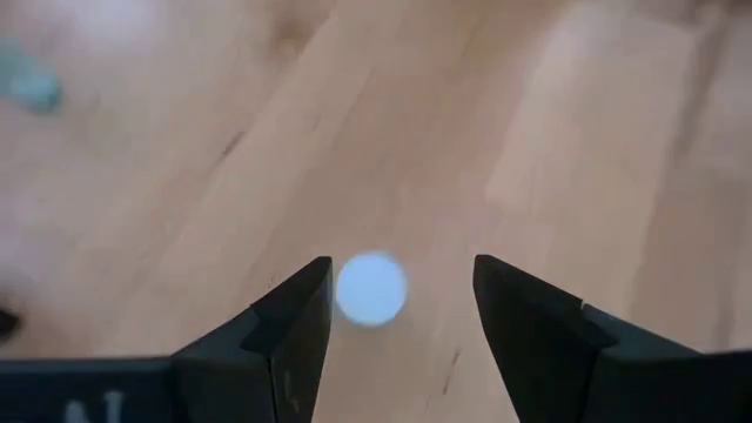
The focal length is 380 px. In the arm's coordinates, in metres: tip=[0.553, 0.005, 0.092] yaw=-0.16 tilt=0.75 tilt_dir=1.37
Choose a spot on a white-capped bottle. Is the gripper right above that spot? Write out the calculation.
White-capped bottle: at (370, 288)
Spot straight below the gripper: (398, 296)
Gap right in the picture: about -0.011 m
Gap up in the picture: about 0.002 m
Picture right, in the arm's axes = (cos(yaw), sin(yaw)) = (cos(-0.16), sin(-0.16)) = (0.987, -0.159)
Picture up, in the arm's axes = (-sin(yaw), cos(yaw)) = (0.159, 0.987)
Move = gap right * picture right + gap up * picture up = -0.011 * (0.987, -0.159) + 0.002 * (0.159, 0.987) = (-0.011, 0.004) m
Goal = tip + move = (0.553, 0.005) + (-0.011, 0.004) = (0.542, 0.009) m
Distance to move = sqrt((-0.011)^2 + 0.004^2) = 0.012 m
Lined up (within 0.02 m)? 0.012 < 0.02, so yes
